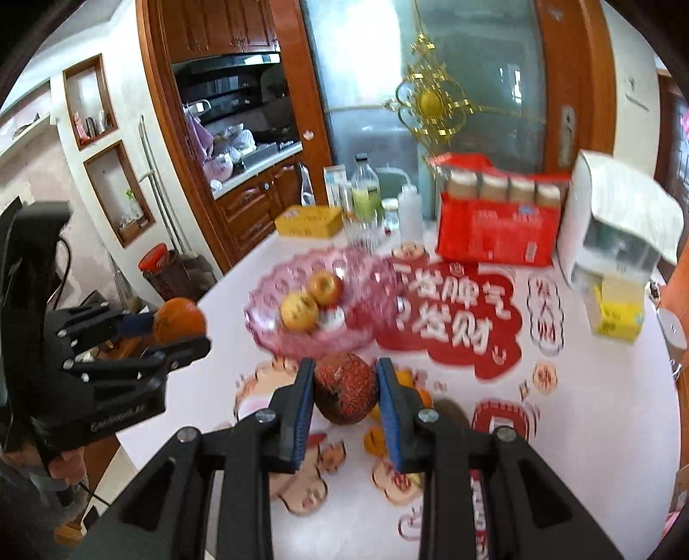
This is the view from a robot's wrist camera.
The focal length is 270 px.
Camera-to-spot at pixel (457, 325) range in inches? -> 16.9 inches
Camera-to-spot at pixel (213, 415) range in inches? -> 14.4 inches
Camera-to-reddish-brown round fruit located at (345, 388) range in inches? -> 3.8 inches
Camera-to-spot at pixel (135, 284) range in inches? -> 49.9 inches
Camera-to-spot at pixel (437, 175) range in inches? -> 18.2 inches
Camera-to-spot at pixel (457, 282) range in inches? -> 19.8 inches
